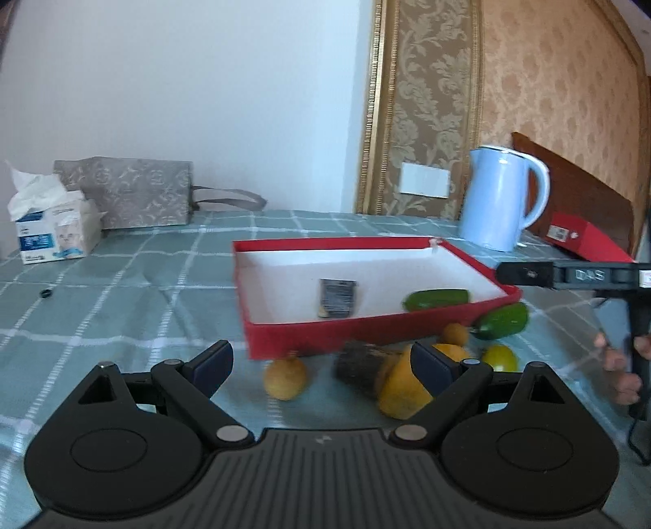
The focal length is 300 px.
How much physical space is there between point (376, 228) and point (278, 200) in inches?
13.50

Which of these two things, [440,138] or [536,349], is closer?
[536,349]

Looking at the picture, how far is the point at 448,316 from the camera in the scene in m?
0.267

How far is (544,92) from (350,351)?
4.748ft

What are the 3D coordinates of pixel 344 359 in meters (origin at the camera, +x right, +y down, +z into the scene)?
(0.015, 0.060, 0.200)

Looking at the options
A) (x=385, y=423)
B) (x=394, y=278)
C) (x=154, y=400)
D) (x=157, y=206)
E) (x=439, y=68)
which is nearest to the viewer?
(x=154, y=400)

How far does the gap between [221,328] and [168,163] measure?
0.368m

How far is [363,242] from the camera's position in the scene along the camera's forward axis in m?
0.433

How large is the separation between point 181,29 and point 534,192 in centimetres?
127.0

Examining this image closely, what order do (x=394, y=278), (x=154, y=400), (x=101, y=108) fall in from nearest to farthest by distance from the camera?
1. (x=154, y=400)
2. (x=394, y=278)
3. (x=101, y=108)

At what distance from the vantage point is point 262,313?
11.19 inches

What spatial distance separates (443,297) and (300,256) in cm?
19.3

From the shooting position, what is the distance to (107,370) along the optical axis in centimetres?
7.9

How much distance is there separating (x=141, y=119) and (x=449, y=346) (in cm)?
87.0

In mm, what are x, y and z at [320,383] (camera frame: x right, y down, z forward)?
(-1, 80, 209)

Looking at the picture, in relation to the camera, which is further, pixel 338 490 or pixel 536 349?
pixel 536 349

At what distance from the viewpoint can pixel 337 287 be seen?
0.907 ft

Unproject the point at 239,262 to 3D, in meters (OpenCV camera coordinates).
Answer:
(-0.102, -0.011, 0.371)

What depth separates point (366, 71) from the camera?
0.690 metres

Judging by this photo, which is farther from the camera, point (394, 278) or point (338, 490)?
point (394, 278)

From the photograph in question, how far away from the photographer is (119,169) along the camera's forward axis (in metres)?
0.435

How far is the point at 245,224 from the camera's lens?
1.847ft

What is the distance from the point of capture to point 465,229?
0.656m
